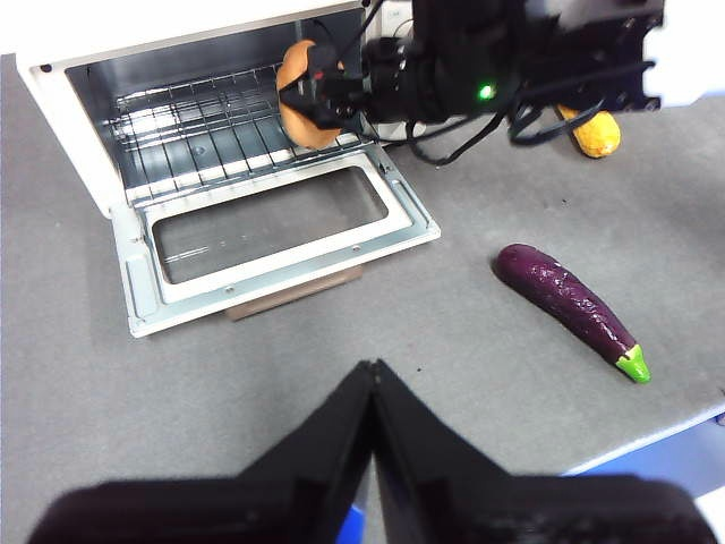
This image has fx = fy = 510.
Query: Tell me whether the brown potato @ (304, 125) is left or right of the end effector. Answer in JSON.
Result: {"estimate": "left"}
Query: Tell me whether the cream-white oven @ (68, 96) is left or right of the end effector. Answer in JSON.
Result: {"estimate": "left"}
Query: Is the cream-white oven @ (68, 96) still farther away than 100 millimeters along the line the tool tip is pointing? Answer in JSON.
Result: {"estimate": true}
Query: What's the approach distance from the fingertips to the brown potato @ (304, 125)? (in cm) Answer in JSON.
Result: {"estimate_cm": 41.0}
